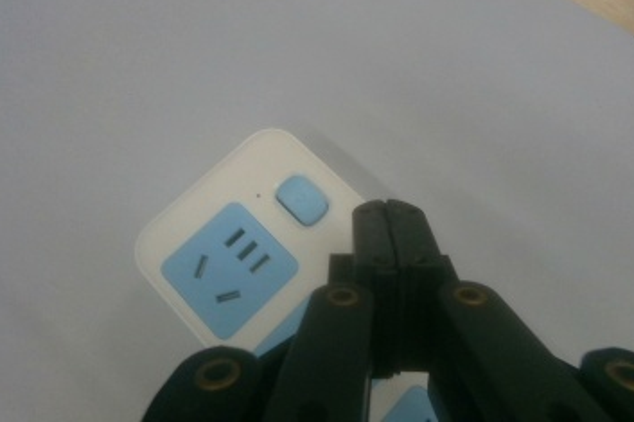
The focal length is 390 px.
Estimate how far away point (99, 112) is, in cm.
17.8
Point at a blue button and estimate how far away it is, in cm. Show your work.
Pixel: (300, 198)
Opposite edges: (285, 181), (320, 217)
Size in the image = √((320 - 285)² + (217 - 181)²) = 50 px
True size ≈ 1.8 cm
Distance = focal length · true size / size in the image = 390 · 1.8 / 50 = 14.0 cm
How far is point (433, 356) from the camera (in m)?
0.08
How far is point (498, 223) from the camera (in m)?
0.17
